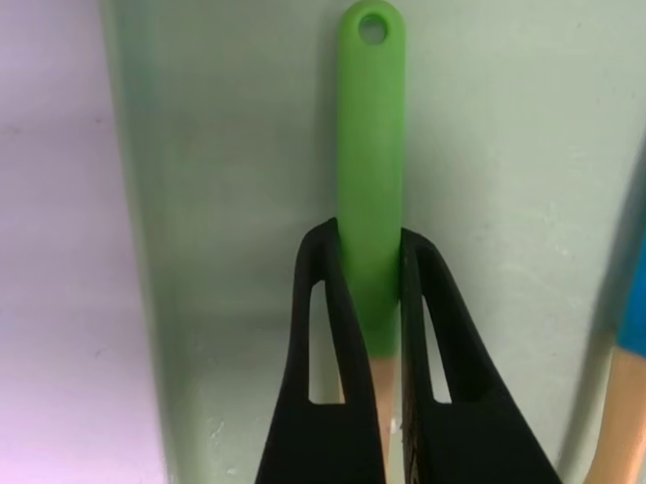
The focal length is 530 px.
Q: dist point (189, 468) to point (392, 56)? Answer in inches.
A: approximately 4.7 in
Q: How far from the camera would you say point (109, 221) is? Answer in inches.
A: approximately 5.3 in
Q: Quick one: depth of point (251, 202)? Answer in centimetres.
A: approximately 12.9 cm
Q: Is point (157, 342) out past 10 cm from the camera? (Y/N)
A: Y
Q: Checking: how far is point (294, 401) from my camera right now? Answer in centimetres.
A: approximately 8.2 cm
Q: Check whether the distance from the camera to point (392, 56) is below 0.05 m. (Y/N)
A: N
